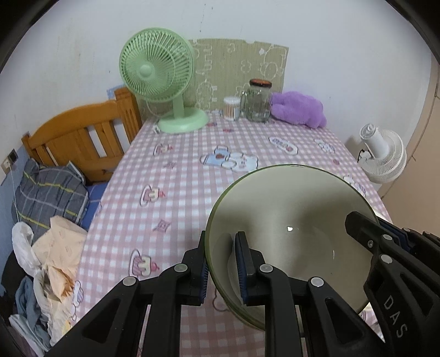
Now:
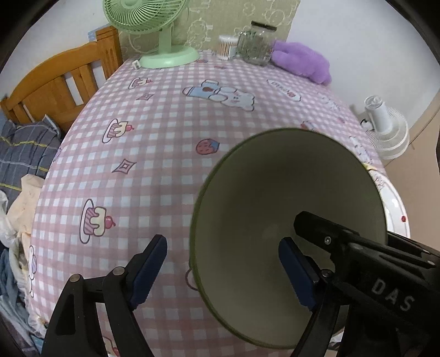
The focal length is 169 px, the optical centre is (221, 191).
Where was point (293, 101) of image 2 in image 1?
[291, 156]
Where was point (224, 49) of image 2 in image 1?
[229, 111]
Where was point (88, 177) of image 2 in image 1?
[132, 233]
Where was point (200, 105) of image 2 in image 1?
[215, 173]
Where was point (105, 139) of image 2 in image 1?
[142, 202]
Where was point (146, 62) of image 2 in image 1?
[164, 127]
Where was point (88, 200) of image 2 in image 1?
[135, 250]
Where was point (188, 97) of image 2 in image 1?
[205, 166]
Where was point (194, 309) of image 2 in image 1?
[219, 325]
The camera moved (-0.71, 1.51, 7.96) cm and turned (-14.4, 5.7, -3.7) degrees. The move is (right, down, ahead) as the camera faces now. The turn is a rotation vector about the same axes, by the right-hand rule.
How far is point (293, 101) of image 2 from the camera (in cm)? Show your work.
Match in image 1: (291, 156)
Lens distortion: too large to triangulate
Depth by eye ≈ 30.6 cm
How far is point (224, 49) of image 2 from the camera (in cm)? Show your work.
Match in image 1: (229, 111)
Lens distortion: too large to triangulate
Depth by eye ≈ 33.9 cm
